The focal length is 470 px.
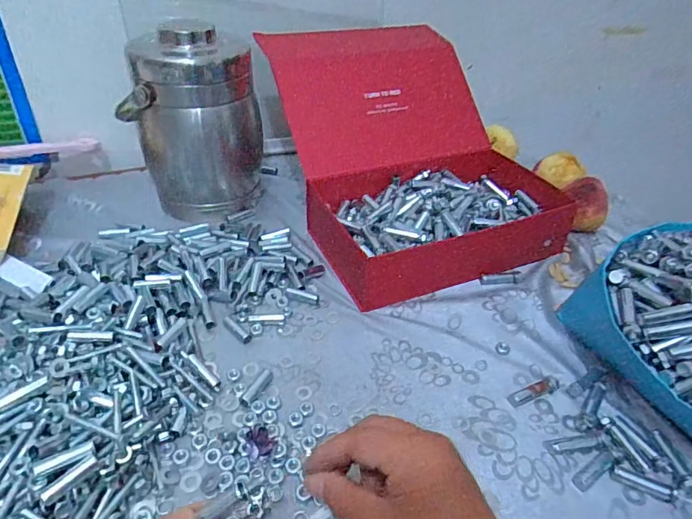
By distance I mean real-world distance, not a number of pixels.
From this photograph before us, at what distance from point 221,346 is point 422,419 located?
211 millimetres

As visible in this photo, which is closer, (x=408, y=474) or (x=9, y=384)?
(x=408, y=474)

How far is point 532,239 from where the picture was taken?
0.574 metres

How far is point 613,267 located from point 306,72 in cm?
45.0

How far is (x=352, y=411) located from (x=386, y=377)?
0.051 m

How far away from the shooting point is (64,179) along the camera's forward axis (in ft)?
2.390

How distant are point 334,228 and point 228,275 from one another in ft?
0.490

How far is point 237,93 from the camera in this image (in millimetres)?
596

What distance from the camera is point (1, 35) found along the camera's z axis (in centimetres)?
62.3

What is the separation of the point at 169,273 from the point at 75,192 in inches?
11.70

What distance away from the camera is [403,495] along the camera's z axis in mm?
271

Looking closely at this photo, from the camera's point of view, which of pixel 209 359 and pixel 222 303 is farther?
pixel 222 303

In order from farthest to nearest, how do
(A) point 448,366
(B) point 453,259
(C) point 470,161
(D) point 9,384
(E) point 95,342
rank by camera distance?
(C) point 470,161, (B) point 453,259, (A) point 448,366, (E) point 95,342, (D) point 9,384

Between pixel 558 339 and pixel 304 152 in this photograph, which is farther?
pixel 304 152

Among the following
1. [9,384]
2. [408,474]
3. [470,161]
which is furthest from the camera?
[470,161]

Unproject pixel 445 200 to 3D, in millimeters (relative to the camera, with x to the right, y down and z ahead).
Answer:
(128, -76, 601)

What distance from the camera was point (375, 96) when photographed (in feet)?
2.181

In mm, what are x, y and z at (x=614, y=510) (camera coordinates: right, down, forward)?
(209, 195, 365)

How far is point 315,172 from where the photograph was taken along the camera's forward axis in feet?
2.031

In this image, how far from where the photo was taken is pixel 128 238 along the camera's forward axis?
59.0 centimetres

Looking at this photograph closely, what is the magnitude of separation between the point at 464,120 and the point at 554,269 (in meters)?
0.255

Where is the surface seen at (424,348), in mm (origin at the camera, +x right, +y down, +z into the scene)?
(82, 92, 487)

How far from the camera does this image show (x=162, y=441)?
1.267 feet
